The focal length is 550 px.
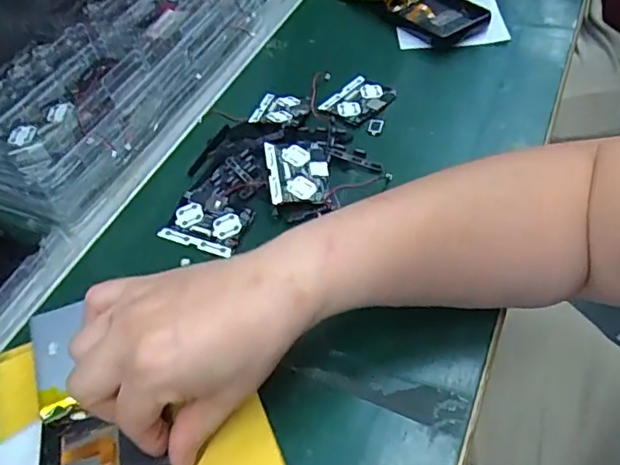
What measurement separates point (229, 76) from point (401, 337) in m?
0.349

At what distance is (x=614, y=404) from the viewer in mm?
462

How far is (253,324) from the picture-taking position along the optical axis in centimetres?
27.0

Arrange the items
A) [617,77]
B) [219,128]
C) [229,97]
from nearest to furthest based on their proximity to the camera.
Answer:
[219,128]
[229,97]
[617,77]

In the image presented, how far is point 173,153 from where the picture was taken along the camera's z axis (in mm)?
480

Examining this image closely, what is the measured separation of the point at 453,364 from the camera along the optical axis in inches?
13.42

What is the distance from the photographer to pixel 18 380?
347 millimetres

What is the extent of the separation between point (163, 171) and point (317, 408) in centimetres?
24.9

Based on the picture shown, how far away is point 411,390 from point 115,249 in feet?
0.802

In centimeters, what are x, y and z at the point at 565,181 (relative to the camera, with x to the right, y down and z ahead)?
(14.9, -3.0, 32.0)

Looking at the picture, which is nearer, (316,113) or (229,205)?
(229,205)

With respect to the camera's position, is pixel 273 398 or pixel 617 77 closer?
pixel 273 398

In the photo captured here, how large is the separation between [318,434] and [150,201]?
0.782 feet

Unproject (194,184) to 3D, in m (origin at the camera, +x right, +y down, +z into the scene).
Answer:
(-0.095, -0.040, 0.455)

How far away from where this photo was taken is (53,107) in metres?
0.455

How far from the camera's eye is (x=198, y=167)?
46.4 cm

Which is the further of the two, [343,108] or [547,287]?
[343,108]

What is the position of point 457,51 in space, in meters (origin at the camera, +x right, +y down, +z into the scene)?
(0.150, -0.183, 0.556)

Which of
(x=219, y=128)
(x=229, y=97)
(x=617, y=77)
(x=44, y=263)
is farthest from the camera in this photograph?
(x=617, y=77)

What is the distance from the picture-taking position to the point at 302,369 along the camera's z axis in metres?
0.346

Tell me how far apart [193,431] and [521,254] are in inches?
8.05

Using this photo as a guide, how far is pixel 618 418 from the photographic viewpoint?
45.6 cm

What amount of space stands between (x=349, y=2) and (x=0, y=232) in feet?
1.473
